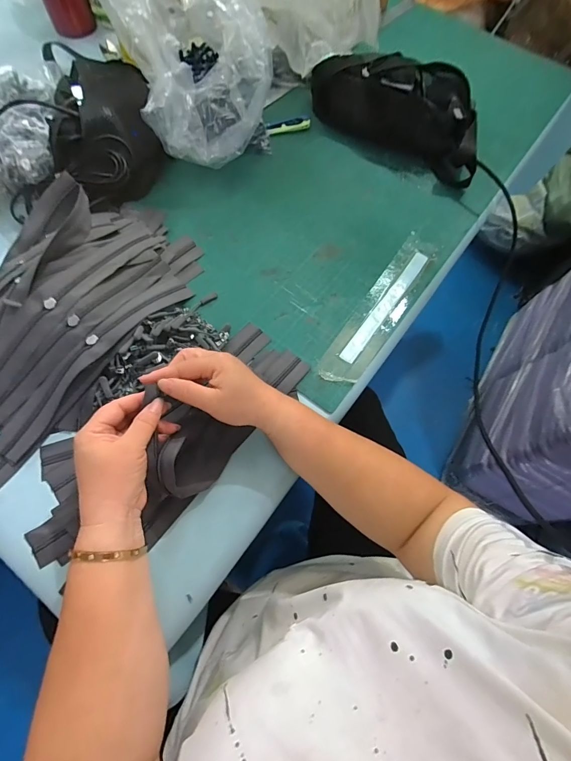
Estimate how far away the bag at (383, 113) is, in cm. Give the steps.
Opposite edges: (310, 74), (476, 157)
Actual size ≈ 30.7 cm
Apparent size = sqrt((476 - 310)^2 + (157 - 74)^2) = 186 px
Focal length ≈ 360 px
Depth = focal length * actual size / apparent size = 360 * 30.7 / 186 = 59.4 cm
